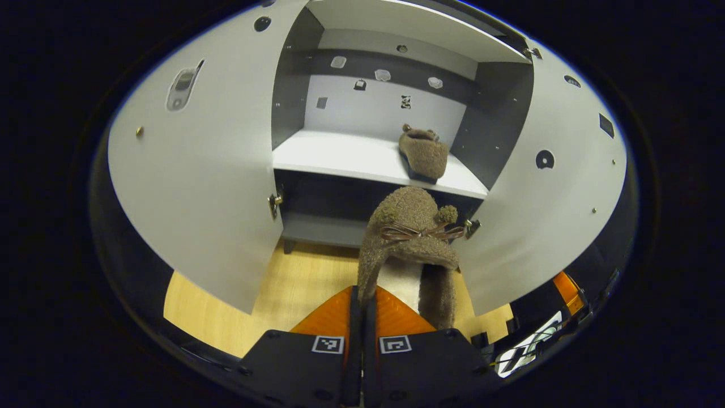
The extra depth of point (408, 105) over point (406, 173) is 12.5 centimeters.
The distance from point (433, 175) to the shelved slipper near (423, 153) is 4.5 centimeters.
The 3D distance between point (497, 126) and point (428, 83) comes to 24.6 centimeters.
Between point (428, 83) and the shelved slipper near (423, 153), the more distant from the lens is point (428, 83).
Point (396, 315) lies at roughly 8.9 centimeters from the camera.
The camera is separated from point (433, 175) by 27.5 centimeters.
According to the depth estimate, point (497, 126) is 30.9 centimeters from the camera.
